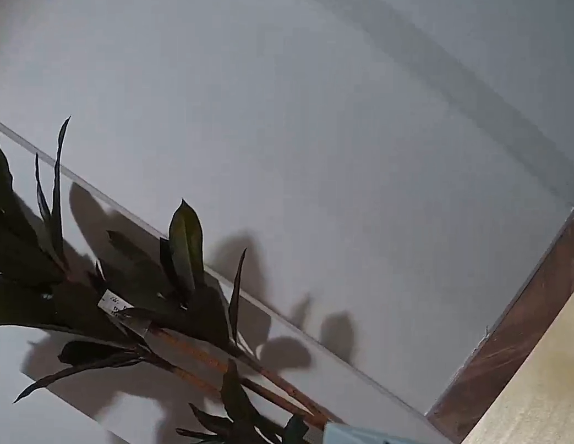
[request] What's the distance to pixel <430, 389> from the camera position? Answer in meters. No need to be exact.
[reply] About 1.70 meters.
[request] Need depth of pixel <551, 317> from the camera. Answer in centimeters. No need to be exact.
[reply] Somewhere near 154 centimeters.
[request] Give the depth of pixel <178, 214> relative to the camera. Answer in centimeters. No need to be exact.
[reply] Somewhere near 123 centimeters.
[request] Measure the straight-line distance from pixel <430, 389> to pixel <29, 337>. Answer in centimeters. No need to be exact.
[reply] Around 121 centimeters, point to point.
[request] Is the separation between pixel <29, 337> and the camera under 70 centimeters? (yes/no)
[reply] No.
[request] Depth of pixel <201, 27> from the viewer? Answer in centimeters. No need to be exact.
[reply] Depth: 148 centimeters.
